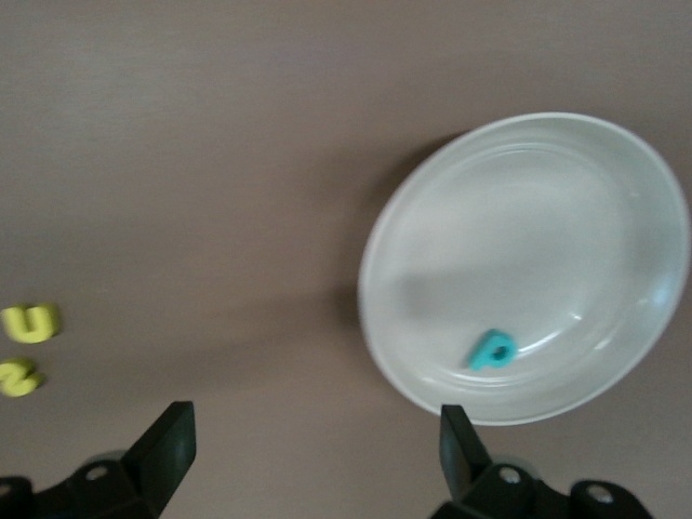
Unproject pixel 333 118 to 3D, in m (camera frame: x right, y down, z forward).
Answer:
(-0.008, -0.080, 0.233)

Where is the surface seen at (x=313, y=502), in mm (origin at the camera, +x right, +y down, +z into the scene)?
(-28, 188, 324)

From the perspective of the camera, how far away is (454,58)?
8.93 inches

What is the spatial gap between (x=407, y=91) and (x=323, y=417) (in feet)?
0.731

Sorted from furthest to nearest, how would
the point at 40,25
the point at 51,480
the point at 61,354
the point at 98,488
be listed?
the point at 51,480 > the point at 61,354 > the point at 40,25 > the point at 98,488

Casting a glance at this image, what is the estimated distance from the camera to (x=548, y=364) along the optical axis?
289 millimetres

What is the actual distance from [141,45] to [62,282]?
5.79 inches

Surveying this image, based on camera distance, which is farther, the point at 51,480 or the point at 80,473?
the point at 51,480

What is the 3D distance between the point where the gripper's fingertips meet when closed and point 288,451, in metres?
0.167

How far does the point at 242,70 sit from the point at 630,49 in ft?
0.705

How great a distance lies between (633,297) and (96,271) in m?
0.340

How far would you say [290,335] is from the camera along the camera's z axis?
276mm

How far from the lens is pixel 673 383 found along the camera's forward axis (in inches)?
12.11

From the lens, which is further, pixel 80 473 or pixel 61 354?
pixel 61 354

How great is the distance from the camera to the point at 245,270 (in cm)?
25.9

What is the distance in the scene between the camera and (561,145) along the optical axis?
0.766 ft

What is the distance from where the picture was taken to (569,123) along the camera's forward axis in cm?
22.2

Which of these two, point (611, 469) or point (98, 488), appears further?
point (611, 469)

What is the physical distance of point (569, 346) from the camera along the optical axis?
0.937 ft

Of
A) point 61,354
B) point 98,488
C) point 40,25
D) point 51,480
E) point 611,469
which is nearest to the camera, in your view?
point 98,488

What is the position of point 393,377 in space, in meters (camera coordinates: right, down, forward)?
(0.028, 0.073, 0.263)

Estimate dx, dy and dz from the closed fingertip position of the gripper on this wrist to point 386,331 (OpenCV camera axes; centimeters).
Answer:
(3.5, -1.6, 10.0)

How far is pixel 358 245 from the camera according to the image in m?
0.258

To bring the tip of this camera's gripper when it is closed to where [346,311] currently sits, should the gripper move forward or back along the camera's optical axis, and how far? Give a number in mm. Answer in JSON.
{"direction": "forward", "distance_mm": 109}

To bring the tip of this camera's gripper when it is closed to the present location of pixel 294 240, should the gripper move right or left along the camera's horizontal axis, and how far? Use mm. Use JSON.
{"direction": "left", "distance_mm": 22}

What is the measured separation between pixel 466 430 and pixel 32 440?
312 mm

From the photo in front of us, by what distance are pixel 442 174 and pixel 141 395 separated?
0.244 metres
